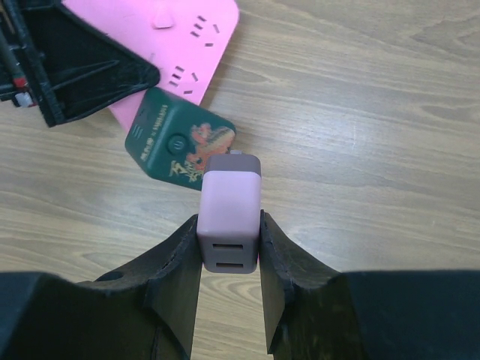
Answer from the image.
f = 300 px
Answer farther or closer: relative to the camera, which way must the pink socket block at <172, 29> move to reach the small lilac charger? closer
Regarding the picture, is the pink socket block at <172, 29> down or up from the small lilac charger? up
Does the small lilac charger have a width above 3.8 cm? no
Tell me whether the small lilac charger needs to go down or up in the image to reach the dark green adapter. up
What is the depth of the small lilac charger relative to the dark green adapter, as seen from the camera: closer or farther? closer
